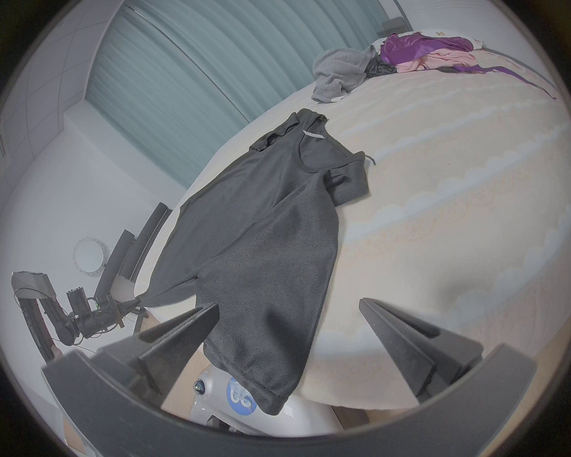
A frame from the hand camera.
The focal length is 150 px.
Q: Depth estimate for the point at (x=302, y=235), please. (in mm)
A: 130
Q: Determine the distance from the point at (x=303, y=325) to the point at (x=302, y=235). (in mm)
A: 69
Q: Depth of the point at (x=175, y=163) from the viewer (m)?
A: 1.883
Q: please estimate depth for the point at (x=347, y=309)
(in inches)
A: 3.3
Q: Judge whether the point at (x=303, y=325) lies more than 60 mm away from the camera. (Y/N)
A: Y
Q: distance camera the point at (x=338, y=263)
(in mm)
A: 107
